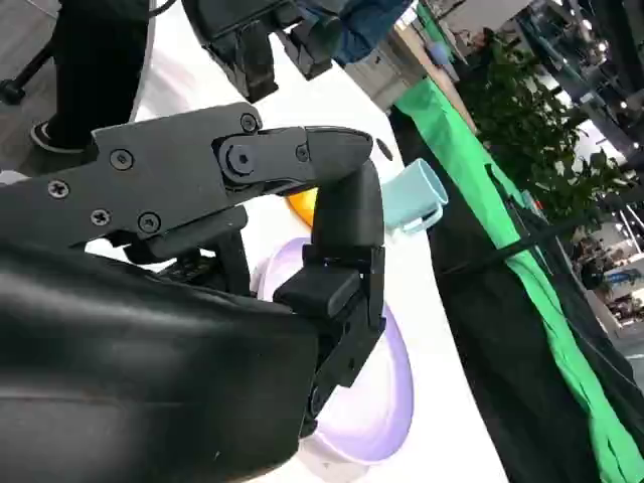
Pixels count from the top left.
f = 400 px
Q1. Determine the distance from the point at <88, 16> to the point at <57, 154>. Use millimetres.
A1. 381mm

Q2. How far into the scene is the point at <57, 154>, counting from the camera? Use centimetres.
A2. 87.2cm

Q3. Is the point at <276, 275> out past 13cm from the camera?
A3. yes

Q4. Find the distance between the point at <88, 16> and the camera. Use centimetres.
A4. 60.6cm

